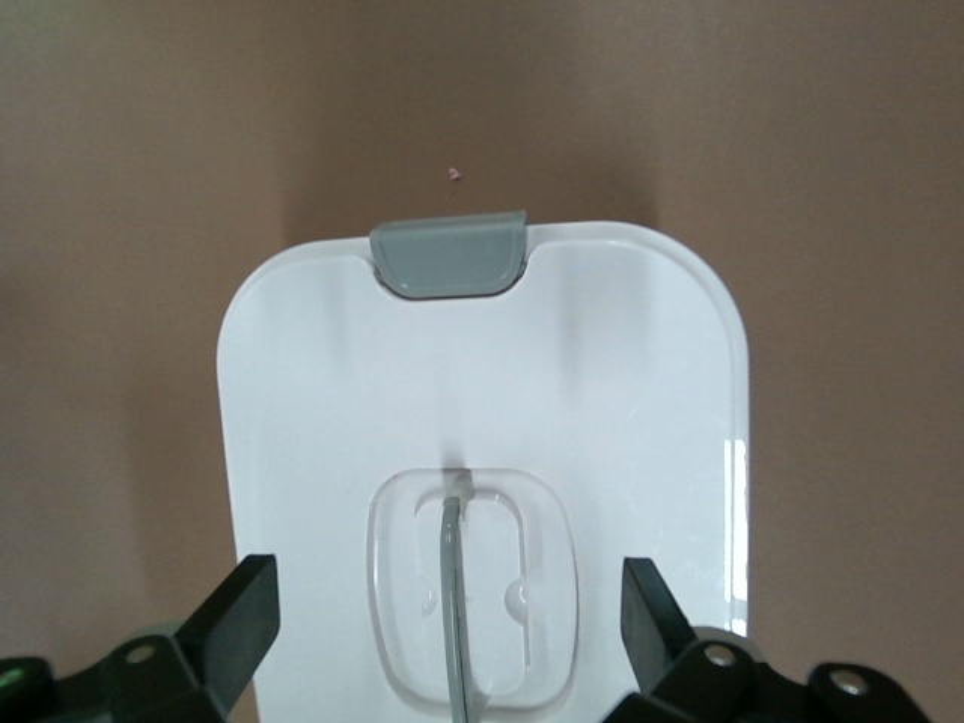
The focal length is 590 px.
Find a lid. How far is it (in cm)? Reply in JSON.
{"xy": [633, 392], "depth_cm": 23.6}
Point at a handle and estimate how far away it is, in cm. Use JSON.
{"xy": [454, 588], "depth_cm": 25.8}
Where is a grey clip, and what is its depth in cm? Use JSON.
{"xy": [449, 258], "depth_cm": 23.6}
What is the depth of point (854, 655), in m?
0.39
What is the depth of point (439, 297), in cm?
24.3
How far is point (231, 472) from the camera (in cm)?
27.9
